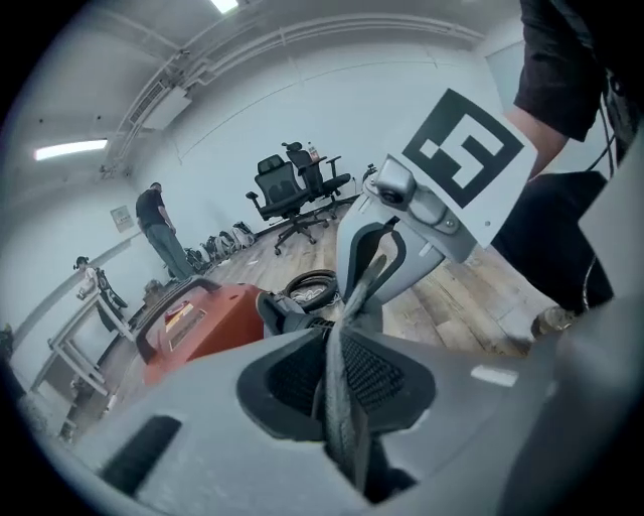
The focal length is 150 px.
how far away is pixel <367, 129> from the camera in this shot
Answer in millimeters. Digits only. 2005
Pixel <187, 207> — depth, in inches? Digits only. 98.2
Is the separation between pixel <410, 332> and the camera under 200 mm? No
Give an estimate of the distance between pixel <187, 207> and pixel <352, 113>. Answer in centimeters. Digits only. 364.1
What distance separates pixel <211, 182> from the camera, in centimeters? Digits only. 232.3
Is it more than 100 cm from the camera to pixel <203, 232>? Yes
